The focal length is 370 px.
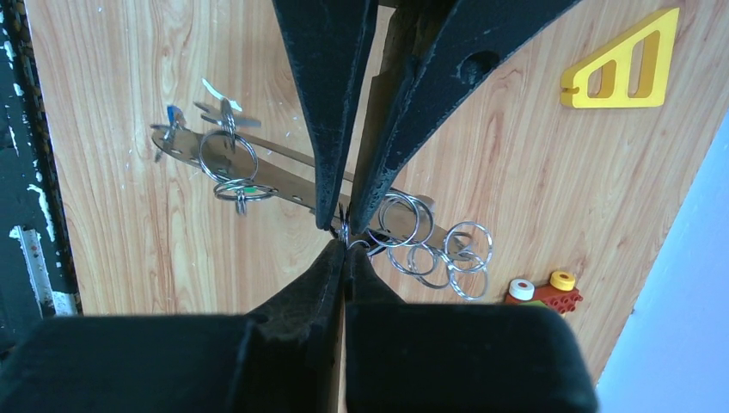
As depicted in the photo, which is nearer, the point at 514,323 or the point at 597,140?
the point at 514,323

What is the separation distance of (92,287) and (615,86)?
0.514m

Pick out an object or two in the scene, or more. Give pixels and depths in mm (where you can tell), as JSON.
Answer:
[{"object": "split rings", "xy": [419, 225]}, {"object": "small ring", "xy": [342, 231]}, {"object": "keys", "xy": [220, 112], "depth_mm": 275}, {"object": "keyring", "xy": [254, 158]}]

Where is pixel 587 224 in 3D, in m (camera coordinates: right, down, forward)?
(0.285, 0.025, 0.459)

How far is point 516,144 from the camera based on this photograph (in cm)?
37.6

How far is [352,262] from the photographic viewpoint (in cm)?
11.9

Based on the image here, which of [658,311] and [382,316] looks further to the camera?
[658,311]

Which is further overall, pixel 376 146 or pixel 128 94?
pixel 128 94

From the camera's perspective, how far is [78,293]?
300mm

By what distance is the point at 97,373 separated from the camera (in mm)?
31

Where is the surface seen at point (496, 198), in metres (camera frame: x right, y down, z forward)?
(0.146, -0.006, 0.395)

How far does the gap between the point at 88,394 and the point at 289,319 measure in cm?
4.6

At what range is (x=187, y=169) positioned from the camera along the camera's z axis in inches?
11.22

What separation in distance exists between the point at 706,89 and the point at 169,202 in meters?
0.593

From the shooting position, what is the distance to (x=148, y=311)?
319 millimetres

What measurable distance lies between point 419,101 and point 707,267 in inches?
24.73

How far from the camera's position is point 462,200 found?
0.382 m

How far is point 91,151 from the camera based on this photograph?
0.260m
